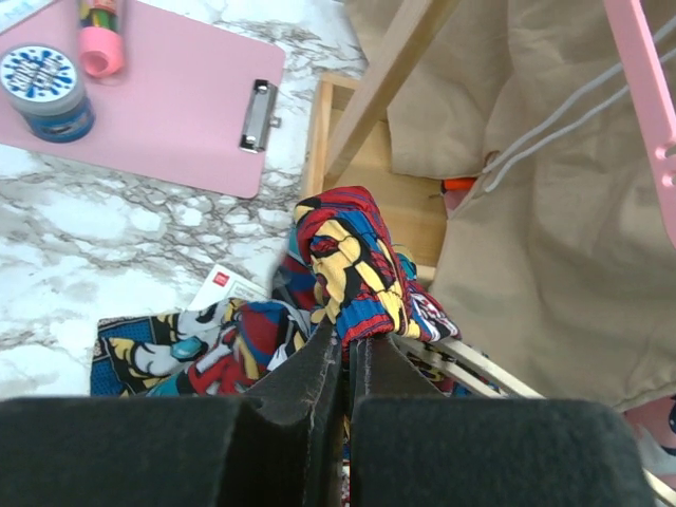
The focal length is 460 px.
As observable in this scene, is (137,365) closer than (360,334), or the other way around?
(360,334)

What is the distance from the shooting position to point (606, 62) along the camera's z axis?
1.174 ft

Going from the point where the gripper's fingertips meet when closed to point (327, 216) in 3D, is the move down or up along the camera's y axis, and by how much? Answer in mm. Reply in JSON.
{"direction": "up", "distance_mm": 32}

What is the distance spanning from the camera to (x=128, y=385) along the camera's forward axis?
43.6cm

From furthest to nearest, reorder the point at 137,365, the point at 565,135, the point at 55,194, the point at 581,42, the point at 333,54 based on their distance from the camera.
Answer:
the point at 333,54 → the point at 55,194 → the point at 137,365 → the point at 565,135 → the point at 581,42

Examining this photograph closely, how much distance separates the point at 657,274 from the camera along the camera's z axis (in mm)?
354

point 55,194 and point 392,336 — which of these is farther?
point 55,194

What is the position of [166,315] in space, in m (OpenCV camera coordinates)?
(-0.166, 0.060, 0.460)

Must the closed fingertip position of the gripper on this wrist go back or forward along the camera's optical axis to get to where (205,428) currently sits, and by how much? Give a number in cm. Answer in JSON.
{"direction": "back", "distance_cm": 11.6}

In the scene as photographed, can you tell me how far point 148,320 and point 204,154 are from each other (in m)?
0.194

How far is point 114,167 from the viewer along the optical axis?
0.501 meters

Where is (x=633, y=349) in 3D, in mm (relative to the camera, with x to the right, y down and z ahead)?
(291, 94, 422)

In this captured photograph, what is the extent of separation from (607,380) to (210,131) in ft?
1.692

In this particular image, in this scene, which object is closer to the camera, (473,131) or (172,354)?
(172,354)

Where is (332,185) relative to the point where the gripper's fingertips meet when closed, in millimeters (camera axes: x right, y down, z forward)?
(-11, -98, 375)

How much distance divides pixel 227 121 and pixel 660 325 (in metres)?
0.503

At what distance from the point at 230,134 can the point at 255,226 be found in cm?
11.4

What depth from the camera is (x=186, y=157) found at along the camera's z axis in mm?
524

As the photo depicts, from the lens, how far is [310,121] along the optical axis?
56.3cm

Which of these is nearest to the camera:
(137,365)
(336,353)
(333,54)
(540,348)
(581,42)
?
(336,353)

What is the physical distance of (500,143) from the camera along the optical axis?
48.7cm

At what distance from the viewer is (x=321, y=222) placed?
0.138 meters

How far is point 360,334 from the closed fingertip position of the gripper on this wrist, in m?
0.038

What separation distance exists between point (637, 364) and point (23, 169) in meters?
0.637

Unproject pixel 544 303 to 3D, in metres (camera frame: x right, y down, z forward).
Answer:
(0.246, 0.060, 0.523)

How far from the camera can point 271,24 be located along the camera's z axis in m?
0.609

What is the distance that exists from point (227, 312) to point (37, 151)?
25.4cm
